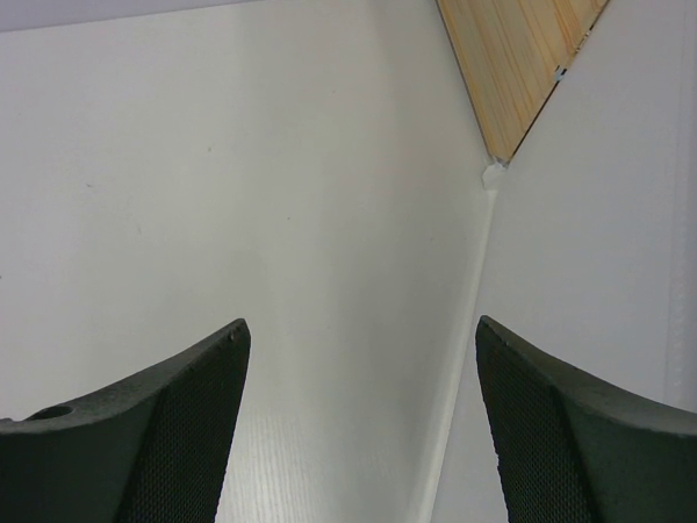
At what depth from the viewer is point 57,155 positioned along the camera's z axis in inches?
19.54

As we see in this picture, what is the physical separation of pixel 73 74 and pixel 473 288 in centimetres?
50.7

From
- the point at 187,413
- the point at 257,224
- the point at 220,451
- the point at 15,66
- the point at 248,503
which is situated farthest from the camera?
the point at 15,66

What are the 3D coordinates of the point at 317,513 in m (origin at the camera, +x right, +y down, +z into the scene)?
(-0.026, 0.216, 0.386)

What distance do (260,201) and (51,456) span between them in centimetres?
43.7

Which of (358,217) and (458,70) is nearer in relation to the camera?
(358,217)

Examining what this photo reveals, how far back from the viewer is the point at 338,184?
19.34 inches

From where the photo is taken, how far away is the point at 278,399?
1.368ft

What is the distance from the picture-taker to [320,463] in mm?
399

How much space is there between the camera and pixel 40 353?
42.7 centimetres

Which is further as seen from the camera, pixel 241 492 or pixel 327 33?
pixel 327 33

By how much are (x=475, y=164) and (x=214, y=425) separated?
450 millimetres

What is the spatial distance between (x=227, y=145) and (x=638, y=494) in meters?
0.502

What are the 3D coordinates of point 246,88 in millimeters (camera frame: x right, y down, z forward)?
(-116, -198, 529)

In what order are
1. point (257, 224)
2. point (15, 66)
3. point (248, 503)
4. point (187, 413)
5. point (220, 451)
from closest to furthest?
point (187, 413)
point (220, 451)
point (248, 503)
point (257, 224)
point (15, 66)

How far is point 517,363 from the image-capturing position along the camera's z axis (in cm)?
10.4

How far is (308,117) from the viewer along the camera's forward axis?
1.697 ft

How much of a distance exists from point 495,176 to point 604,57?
7.57 inches

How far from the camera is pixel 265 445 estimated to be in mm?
404

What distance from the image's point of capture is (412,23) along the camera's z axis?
0.565 m

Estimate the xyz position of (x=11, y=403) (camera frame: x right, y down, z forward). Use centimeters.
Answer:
(-30.2, 12.8, 41.2)

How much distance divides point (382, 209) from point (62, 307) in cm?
32.9

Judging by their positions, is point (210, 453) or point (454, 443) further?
point (454, 443)
